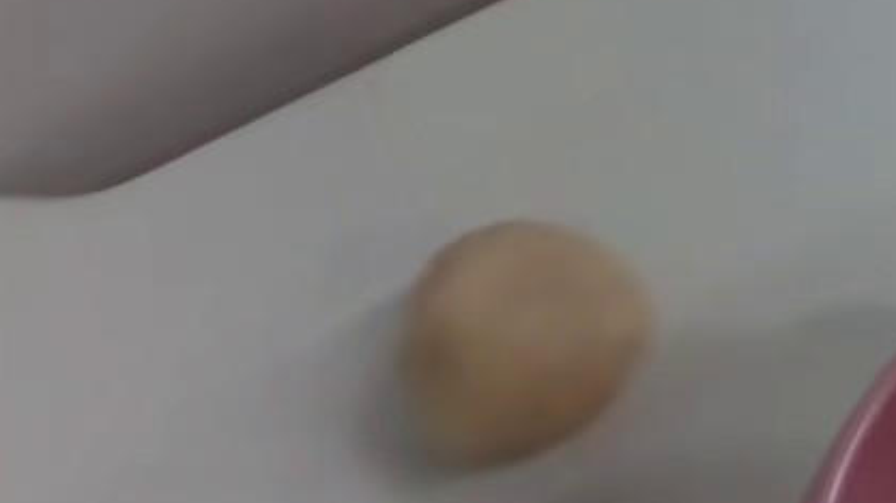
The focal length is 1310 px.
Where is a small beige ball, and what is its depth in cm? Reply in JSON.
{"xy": [525, 336], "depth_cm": 29.5}
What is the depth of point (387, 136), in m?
0.38
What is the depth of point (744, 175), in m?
0.36
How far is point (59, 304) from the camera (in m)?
0.36
